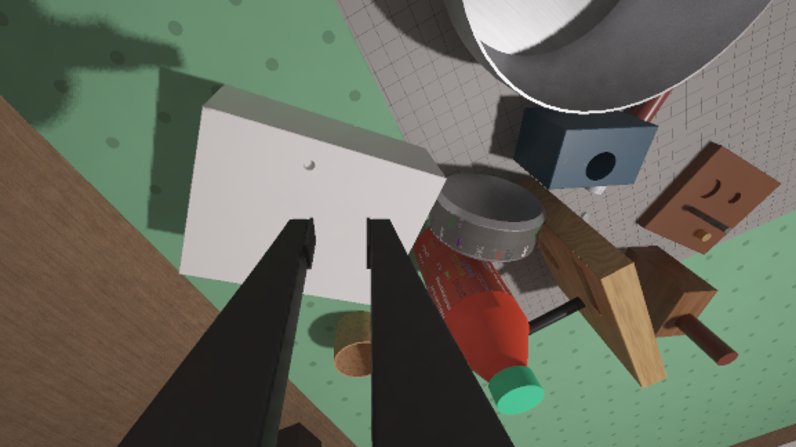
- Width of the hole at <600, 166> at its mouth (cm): 2.3
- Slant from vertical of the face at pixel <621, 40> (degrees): 20
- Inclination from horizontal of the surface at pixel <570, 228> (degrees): 90
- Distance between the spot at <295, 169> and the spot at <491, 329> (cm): 16.5
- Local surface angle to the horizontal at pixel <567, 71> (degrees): 71
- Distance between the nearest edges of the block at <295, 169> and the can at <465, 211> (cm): 0.7
